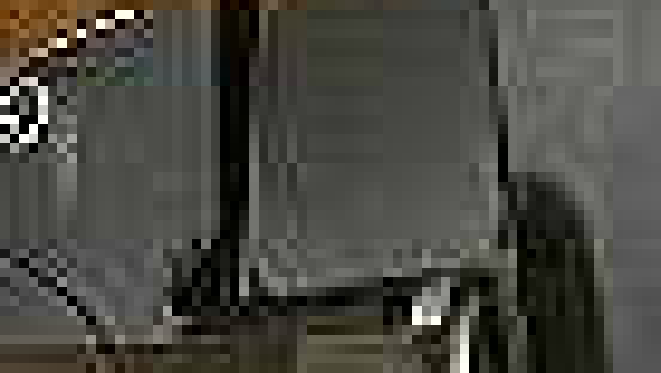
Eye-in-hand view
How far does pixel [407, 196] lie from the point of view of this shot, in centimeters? 51.1 centimeters
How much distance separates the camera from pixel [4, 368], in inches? 7.7 inches
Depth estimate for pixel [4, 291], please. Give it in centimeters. 62.9 centimeters
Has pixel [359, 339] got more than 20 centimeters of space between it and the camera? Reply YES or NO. YES
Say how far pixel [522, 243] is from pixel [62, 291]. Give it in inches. 11.1 inches
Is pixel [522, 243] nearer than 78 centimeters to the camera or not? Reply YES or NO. YES
